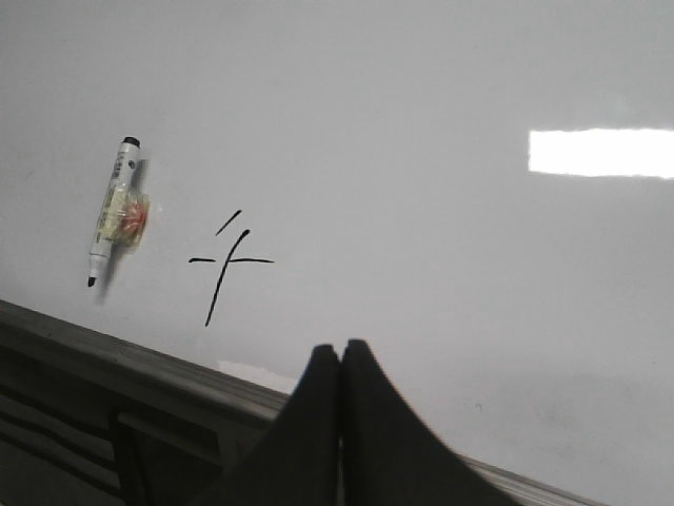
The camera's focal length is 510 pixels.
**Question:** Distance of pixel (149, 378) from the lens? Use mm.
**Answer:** 375 mm

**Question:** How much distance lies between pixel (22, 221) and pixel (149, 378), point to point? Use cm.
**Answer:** 26.5 cm

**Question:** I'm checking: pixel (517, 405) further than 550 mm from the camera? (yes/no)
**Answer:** no

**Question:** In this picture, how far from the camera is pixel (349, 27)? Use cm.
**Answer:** 42.3 cm

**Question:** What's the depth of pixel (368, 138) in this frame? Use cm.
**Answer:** 37.0 cm

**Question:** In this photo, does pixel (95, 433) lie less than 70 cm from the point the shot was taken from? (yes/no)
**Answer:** yes

